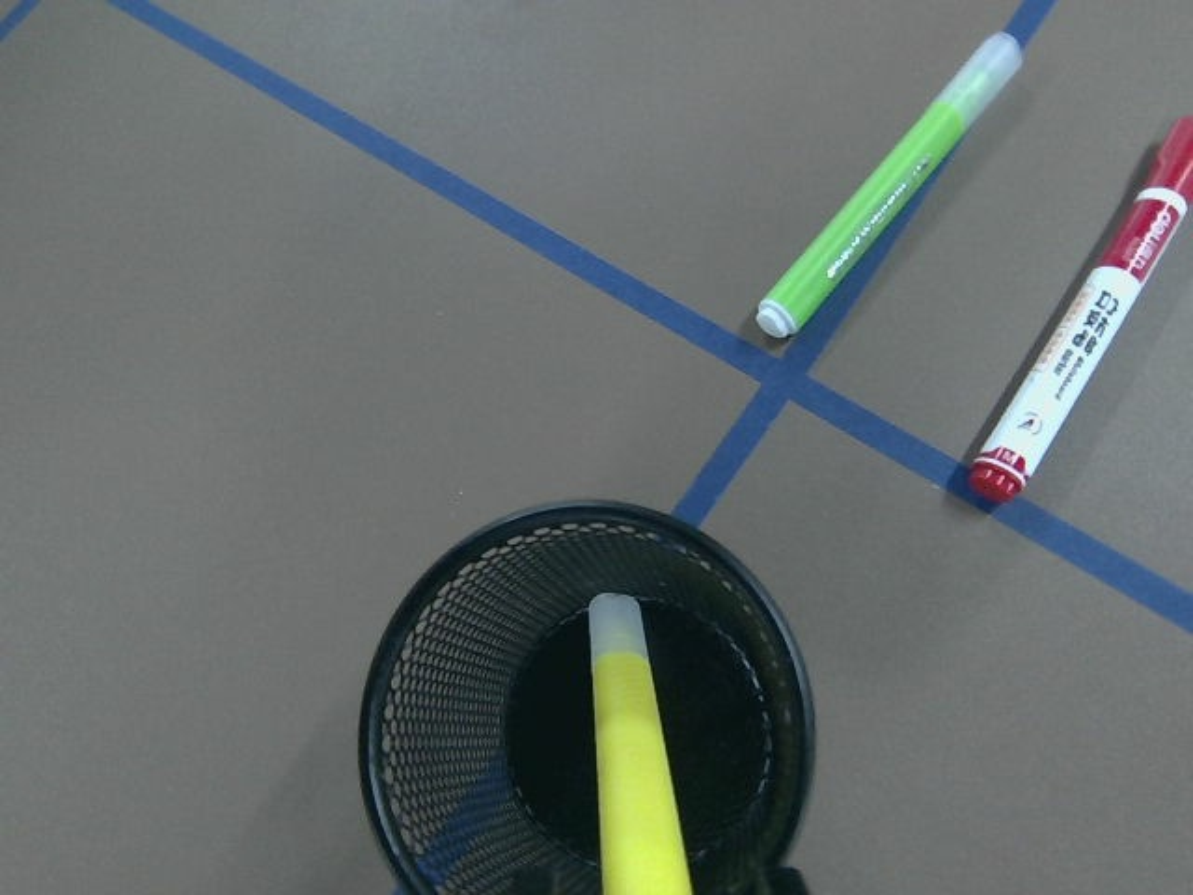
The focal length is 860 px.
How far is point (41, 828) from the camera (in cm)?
27.9
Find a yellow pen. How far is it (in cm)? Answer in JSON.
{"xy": [634, 763], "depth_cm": 17.8}
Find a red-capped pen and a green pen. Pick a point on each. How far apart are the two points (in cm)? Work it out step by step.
Red-capped pen: at (1080, 325), depth ≈ 26.0 cm
Green pen: at (893, 189), depth ≈ 28.6 cm
Gap across the image ≈ 6.8 cm
Depth gap = 28.6 - 26.0 = 2.6 cm
Total distance = sqrt(gap across the image^2 + depth gap^2) = sqrt(6.8^2 + 2.6^2) = 7.3 cm
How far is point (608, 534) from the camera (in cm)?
19.6
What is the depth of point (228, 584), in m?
0.294
